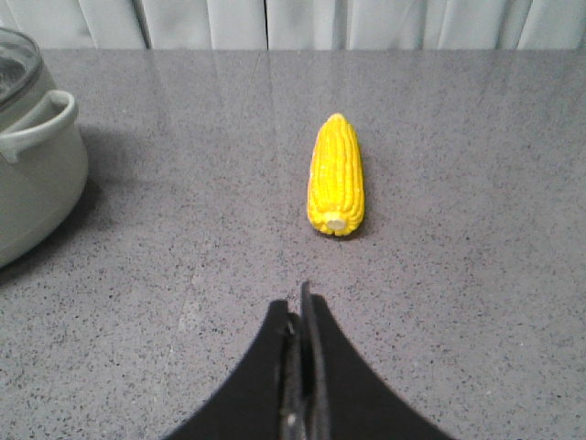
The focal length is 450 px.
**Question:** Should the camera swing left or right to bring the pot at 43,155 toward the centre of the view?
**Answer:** left

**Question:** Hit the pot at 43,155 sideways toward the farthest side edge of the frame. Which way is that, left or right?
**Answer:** right

